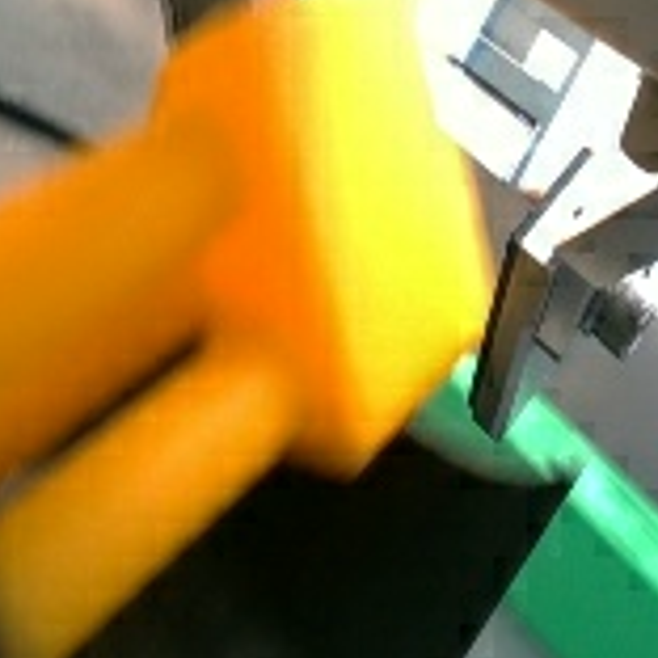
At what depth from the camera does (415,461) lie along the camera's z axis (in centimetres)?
14.7

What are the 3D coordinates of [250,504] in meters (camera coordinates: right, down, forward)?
(-0.019, 0.033, 0.163)

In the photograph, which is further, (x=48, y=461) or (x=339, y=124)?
(x=48, y=461)

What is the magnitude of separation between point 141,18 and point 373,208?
362 millimetres

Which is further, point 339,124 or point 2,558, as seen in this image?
point 339,124

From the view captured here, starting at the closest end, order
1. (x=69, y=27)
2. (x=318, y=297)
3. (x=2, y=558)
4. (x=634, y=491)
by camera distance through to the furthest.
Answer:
(x=2, y=558) → (x=318, y=297) → (x=69, y=27) → (x=634, y=491)

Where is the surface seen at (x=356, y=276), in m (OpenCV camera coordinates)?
(0.005, -0.007, 0.112)

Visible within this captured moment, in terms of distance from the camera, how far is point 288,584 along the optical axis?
6.21 inches

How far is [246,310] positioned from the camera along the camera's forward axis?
0.113 m

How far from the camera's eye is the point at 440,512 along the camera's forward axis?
0.144 meters

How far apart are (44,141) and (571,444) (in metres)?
0.355

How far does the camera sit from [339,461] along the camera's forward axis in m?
0.117

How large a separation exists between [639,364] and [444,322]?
1.516ft

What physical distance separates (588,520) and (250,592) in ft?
0.604

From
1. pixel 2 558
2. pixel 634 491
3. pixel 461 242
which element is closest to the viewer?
pixel 2 558

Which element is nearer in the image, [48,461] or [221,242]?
[221,242]

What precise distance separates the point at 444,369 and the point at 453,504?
0.029 m

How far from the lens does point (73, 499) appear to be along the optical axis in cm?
9.4

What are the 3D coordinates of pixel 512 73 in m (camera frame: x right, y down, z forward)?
(0.650, -0.679, 2.366)

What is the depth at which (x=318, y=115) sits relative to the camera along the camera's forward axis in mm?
109

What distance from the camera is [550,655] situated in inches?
11.51

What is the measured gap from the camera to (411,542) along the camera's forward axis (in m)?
0.146

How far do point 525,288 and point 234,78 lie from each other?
0.178ft
